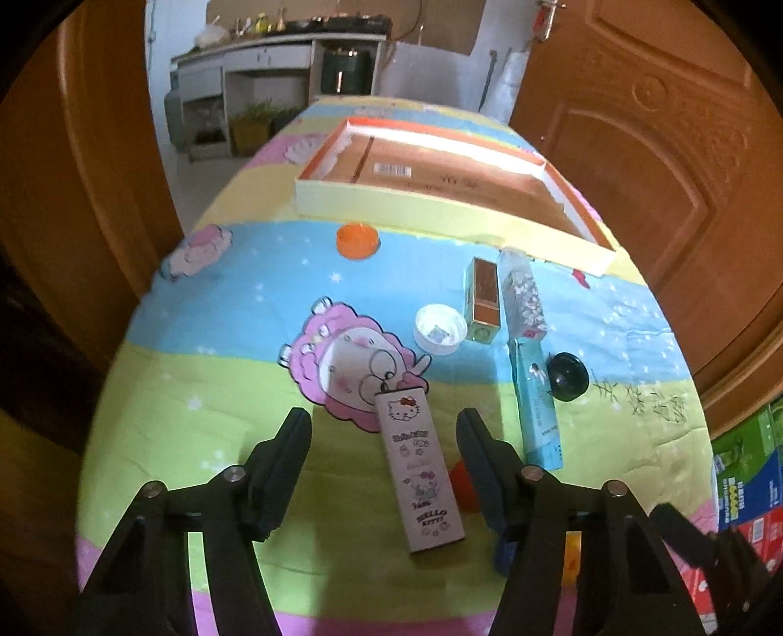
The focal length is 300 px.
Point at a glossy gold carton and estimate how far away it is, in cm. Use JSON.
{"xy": [482, 299], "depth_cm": 17.8}
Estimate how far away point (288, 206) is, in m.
0.238
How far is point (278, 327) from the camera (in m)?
0.167
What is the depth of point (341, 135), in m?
0.323
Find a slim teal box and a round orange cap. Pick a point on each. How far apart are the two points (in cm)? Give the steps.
Slim teal box: at (536, 406), depth: about 14.7 cm
Round orange cap: at (357, 240), depth: about 20.5 cm
Offset across the image: about 14.7 cm
Depth offset = 20.5 - 14.7 = 5.8 cm
Distance = sqrt(offset across the image^2 + depth offset^2) = sqrt(14.7^2 + 5.8^2) = 15.8 cm
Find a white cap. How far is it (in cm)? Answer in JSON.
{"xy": [439, 330], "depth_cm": 16.8}
